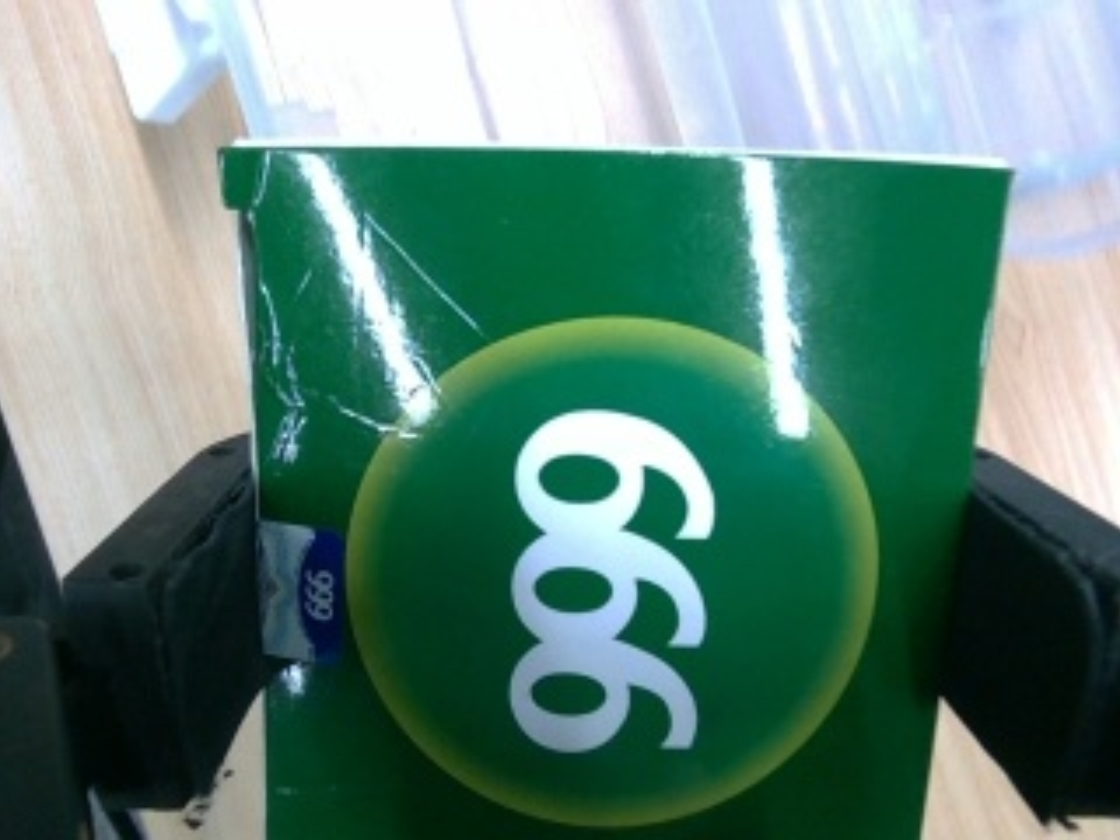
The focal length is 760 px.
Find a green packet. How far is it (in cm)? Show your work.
Pixel: (617, 358)
Edges: (260, 493), (964, 493)
Span in pixels = 964 - 260 = 704 px
Actual span ≈ 7.4 cm
Distance = focal length * actual span / span in pixels = 760 * 7.4 / 704 = 8.0 cm
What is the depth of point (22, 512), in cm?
38.0
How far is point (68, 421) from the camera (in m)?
0.289
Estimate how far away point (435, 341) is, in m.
0.077
